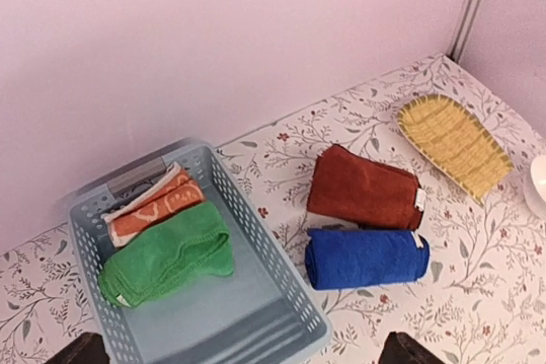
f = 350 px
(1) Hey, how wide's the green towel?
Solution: 7.9 centimetres
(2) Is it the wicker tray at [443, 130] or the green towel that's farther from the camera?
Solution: the wicker tray
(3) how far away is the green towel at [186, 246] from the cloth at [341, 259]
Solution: 17.7 centimetres
